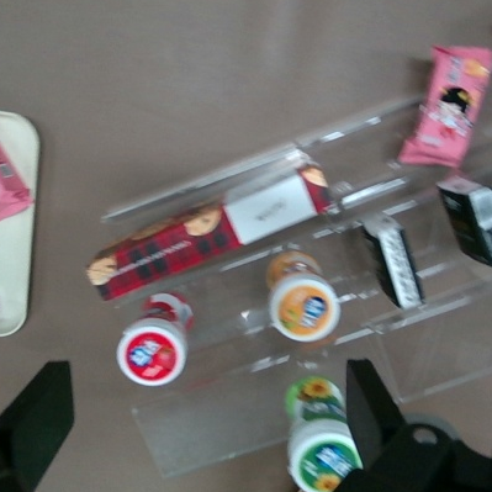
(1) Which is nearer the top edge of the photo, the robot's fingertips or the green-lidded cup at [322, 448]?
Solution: the robot's fingertips
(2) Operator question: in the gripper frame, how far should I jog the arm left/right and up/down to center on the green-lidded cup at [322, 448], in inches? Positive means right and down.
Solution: [2.6, 5.8]
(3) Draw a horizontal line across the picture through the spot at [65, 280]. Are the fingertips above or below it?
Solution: below
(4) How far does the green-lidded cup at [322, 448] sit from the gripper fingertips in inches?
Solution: 9.2
